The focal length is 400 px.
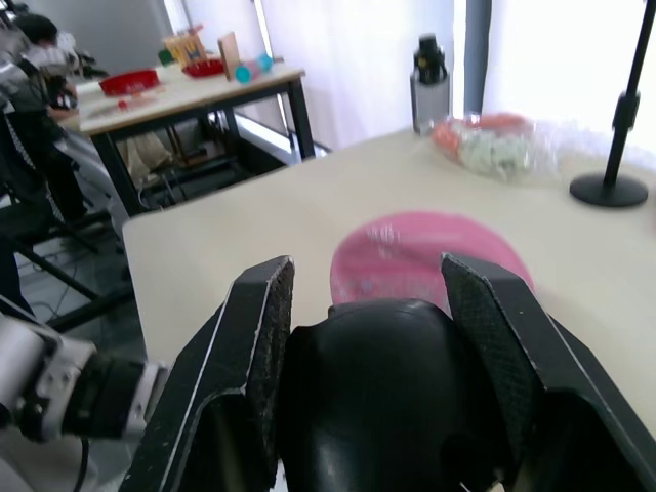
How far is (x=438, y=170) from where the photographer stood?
0.728 meters

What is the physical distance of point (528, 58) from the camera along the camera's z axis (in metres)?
0.839

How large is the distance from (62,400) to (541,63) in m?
0.954

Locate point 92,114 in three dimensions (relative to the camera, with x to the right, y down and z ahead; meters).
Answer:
(-0.809, -0.439, 1.363)

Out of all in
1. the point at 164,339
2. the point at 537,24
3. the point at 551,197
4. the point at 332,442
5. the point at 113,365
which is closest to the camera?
the point at 332,442

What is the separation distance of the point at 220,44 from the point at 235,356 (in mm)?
1591

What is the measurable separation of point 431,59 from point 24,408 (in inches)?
32.26

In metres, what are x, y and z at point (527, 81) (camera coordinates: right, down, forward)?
(0.430, -0.348, 0.861)

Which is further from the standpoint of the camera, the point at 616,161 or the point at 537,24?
the point at 537,24

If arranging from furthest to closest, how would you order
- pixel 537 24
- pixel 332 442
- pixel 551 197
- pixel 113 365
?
pixel 537 24, pixel 551 197, pixel 113 365, pixel 332 442

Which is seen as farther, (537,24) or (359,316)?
(537,24)

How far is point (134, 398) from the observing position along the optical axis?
284 millimetres

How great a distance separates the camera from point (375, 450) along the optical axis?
0.062 meters

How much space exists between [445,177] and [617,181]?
251 millimetres

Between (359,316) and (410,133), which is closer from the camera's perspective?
(359,316)

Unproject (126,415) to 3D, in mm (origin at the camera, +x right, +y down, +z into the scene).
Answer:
(-143, 123, 281)

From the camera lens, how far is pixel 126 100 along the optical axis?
57.34 inches

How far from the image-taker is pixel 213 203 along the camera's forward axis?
0.774 metres

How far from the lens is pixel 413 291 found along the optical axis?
0.357 metres

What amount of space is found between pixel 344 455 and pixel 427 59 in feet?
2.808

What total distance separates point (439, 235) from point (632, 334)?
22.7 centimetres

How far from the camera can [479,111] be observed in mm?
1013

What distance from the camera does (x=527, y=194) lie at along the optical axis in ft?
2.010
